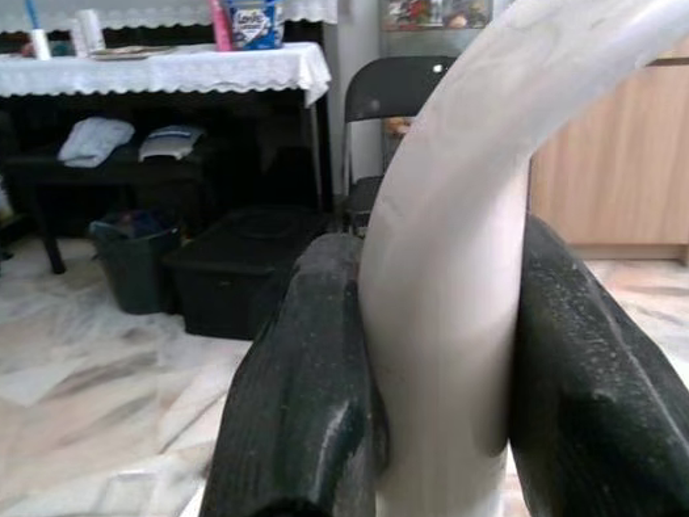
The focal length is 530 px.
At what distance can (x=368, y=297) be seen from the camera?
6.8cm

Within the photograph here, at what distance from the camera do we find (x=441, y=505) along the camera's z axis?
0.078 metres

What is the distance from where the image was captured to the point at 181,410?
1266 millimetres

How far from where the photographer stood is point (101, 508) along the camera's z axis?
3.399ft

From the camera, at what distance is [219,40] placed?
5.182ft

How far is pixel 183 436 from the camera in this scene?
46.74 inches

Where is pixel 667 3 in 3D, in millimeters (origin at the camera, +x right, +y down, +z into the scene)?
(54, -42, 85)

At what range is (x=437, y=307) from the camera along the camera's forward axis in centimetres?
6.3

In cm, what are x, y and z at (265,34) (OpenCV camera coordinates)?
(-23.5, -67.0, 158.2)

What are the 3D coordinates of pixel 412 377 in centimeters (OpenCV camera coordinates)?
(0.9, 1.5, 6.7)

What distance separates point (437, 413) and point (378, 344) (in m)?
0.012

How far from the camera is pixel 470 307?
6.3 cm

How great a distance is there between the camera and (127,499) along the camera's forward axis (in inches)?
41.37
